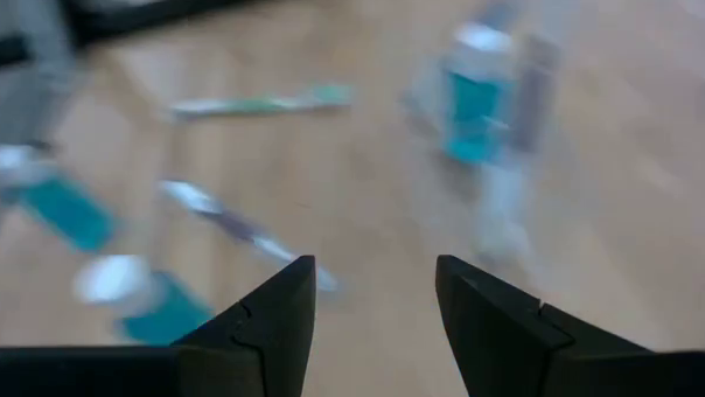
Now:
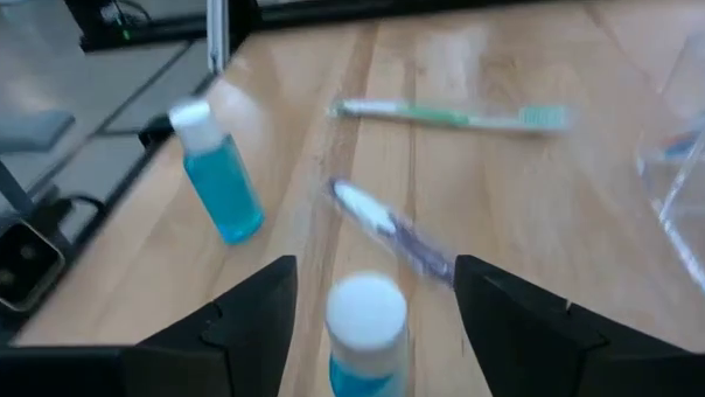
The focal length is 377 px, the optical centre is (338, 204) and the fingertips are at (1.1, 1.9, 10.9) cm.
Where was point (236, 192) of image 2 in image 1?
[78, 211]
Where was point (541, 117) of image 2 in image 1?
[328, 93]
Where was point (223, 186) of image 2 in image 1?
[65, 208]
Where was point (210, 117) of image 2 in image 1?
[30, 157]
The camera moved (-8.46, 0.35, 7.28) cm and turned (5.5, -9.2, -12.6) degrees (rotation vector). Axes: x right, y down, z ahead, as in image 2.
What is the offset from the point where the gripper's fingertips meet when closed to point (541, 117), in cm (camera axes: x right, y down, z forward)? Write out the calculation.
Same point in image 1: (328, 93)
Lens distortion: small
With the camera's turn undone = (328, 93) rotated by (-5.5, 9.2, 12.6) degrees = (408, 137)
Shift in x = 408 - 541 = -133 px
Pixels from centre = 408 - 338 = 70 px
Depth = (focal length · move right - pixels from centre · move ahead) / shift = (377 · (-8.46) - 70 · 7.28) / (-133) = (-3189.42 - 509.6) / (-133) = -3699.02 / (-133) = 27.8 cm
Right of the camera = (x - centre x) · depth / focal length = (541 - 338) · 27.8 / 377 = 15.0 cm
Down from the camera = (y - centre y) · depth / focal length = (117 - 204) · 27.8 / 377 = -6.4 cm
From the fingertips = (right, down, depth) - fingertips = (15.0, -6.4, 27.8) - (1.1, 1.9, 10.9) = (13.9, -8.3, 16.9) cm
Between the fingers? no
